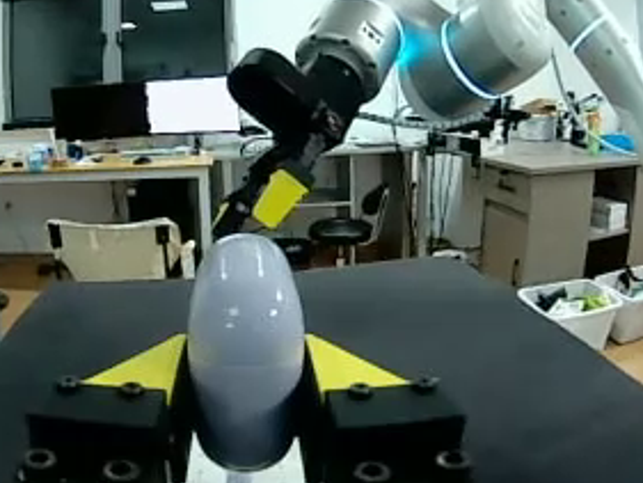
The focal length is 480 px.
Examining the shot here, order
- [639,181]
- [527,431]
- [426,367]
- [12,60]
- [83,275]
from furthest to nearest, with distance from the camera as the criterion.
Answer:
[12,60] → [639,181] → [83,275] → [426,367] → [527,431]

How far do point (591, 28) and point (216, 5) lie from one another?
266.7cm

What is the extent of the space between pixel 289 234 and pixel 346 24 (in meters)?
2.406

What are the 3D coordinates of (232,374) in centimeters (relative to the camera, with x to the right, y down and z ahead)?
(-1.7, 2.7, 9.3)

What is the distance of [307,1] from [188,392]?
3.053 m

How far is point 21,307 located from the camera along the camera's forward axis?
2.121 m

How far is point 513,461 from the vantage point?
34.1 centimetres

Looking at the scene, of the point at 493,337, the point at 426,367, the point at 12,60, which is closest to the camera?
the point at 426,367

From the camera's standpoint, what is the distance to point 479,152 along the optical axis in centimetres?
209.8

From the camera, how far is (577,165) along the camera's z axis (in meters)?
1.802

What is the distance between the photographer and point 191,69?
281.8cm

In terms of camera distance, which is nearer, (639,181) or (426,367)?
(426,367)

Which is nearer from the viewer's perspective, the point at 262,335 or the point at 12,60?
the point at 262,335

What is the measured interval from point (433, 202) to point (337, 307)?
7.152 ft

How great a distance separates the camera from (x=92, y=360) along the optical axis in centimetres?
48.2

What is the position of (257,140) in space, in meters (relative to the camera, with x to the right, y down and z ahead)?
(-0.336, -0.531, 2.491)

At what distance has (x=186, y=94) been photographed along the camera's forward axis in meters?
2.515

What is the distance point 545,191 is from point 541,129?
1.051 metres

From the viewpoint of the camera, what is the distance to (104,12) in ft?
8.547

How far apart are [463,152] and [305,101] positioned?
1.981m

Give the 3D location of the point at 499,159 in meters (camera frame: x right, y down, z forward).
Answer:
(0.786, -0.329, 1.983)

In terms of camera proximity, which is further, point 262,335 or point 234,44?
point 234,44

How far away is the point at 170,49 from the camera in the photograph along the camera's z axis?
108.58 inches
